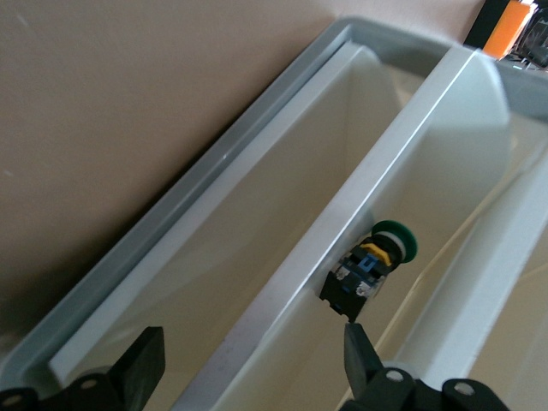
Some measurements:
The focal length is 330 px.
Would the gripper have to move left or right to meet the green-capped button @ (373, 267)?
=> Right
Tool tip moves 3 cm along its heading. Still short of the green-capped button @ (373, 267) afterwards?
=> Yes
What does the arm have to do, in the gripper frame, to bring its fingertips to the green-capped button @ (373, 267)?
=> Right: 6.9 cm / up: 2.3 cm / forward: 4.0 cm
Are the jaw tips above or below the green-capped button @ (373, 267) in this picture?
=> Below
